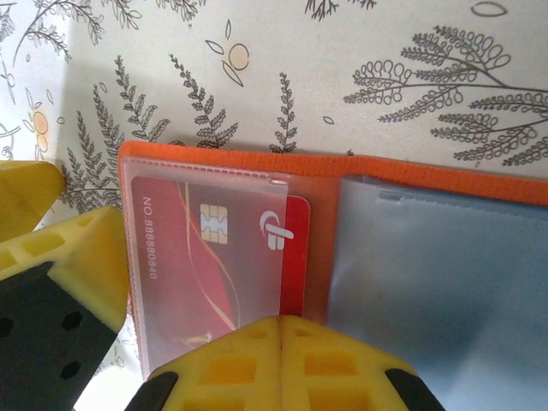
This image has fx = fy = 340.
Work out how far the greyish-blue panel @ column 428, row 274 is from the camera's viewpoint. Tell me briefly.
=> Approximately 0.071 metres.
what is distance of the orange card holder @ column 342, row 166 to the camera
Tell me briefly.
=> Estimated at 0.078 metres.
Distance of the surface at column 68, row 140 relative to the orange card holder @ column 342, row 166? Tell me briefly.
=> Straight line: 0.138 metres.
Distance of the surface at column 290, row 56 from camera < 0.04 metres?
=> no
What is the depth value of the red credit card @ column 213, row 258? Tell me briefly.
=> 0.094 metres or so.
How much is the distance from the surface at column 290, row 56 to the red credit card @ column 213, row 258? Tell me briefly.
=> About 0.059 metres.
